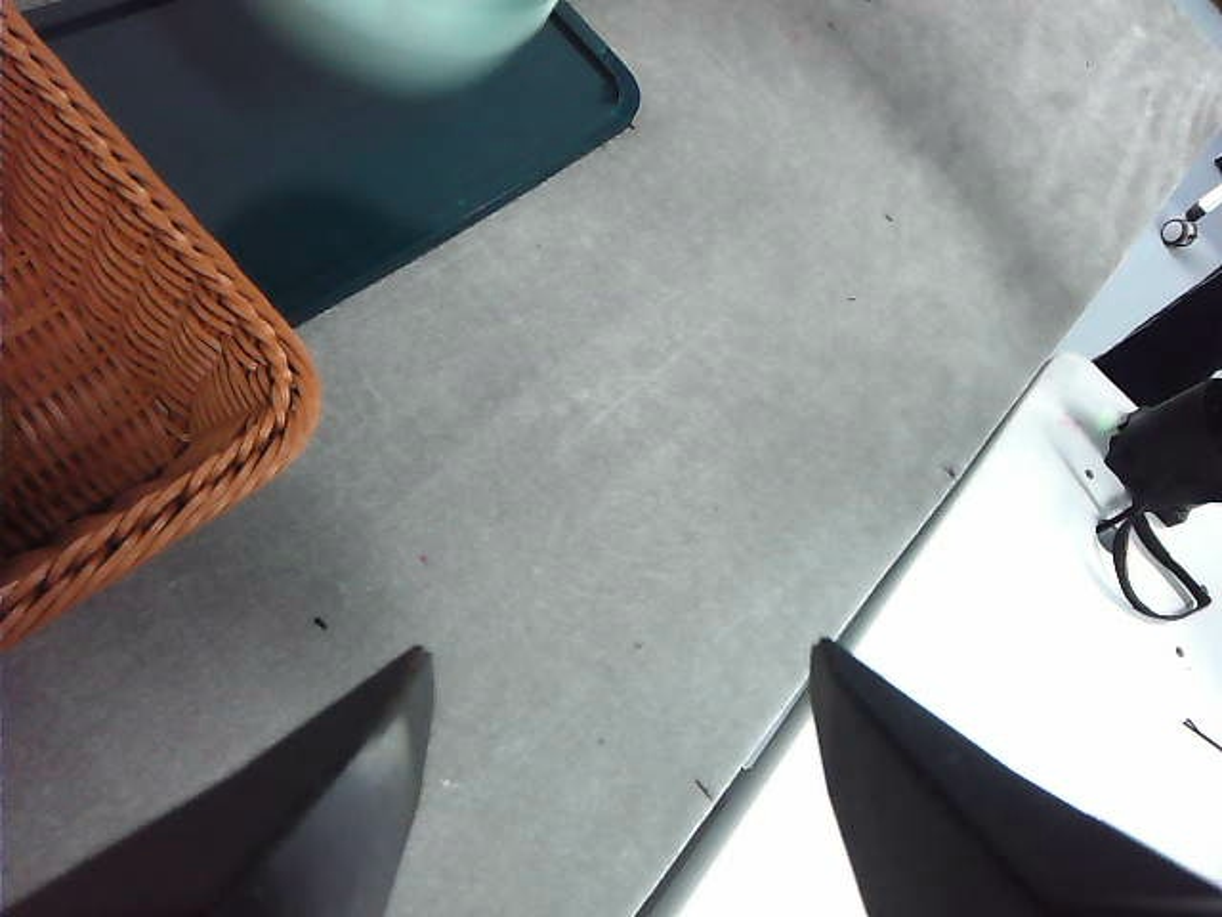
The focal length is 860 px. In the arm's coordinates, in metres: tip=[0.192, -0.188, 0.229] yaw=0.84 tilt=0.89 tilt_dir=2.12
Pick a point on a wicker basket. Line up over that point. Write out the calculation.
Wicker basket: pixel (159, 390)
Where the gripper would land: (428, 815)
Offset right in the image ≈ -0.108 m
Offset up in the image ≈ 0.133 m
Image right, in the arm's axes = (cos(yaw), sin(yaw)) = (cos(0.84), sin(0.84)) = (0.667, 0.745)
Image up, in the arm's axes = (-sin(yaw), cos(yaw)) = (-0.745, 0.667)
Move = offset right × image right + offset up × image up = -0.108 × (0.667, 0.745) + 0.133 × (-0.745, 0.667) = (-0.171, 0.008) m
New position = tip + move = (0.192, -0.188) + (-0.171, 0.008) = (0.021, -0.180) m
Distance to move = √((-0.171)² + 0.008²) = 0.171 m
Lined up to begin with (within 0.02 m)? 0.171 ≥ 0.02, so no
